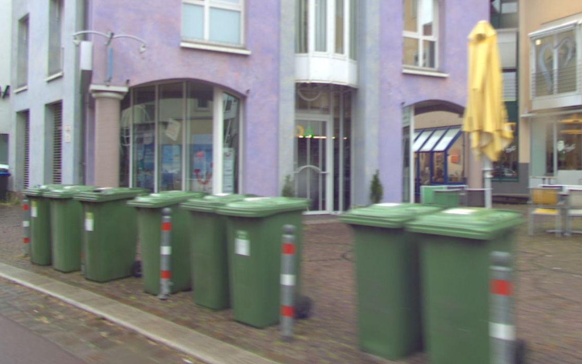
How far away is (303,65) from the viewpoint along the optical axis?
11131 millimetres

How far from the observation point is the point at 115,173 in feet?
32.2

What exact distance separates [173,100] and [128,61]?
5.01m

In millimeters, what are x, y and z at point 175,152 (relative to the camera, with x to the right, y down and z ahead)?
(-2457, -632, 11557)

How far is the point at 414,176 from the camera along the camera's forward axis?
12.5 m

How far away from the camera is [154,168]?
1269 centimetres

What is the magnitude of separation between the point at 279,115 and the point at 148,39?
2.84m

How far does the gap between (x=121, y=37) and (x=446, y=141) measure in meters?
14.9

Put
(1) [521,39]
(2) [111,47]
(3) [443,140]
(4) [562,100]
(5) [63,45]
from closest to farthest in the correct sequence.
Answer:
(2) [111,47], (5) [63,45], (4) [562,100], (1) [521,39], (3) [443,140]

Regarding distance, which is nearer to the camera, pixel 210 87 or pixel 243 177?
pixel 243 177

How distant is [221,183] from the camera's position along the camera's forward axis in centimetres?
1076

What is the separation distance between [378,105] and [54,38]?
9312 millimetres

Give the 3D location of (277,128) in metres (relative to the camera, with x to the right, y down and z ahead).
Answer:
(-0.27, -1.07, 10.78)

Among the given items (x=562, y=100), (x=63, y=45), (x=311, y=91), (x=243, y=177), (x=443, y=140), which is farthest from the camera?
(x=443, y=140)

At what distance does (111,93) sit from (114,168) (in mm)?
1319

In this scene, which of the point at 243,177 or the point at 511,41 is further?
the point at 511,41

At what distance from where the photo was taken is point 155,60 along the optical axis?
9.85 meters

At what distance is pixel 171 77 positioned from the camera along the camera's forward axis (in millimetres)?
9975

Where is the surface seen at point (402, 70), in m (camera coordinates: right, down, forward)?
(2.65, -2.57, 11.92)

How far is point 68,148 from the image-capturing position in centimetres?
1342

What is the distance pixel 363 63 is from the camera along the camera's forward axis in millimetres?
11656

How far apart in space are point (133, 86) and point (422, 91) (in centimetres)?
648

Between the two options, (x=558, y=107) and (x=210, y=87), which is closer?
(x=210, y=87)
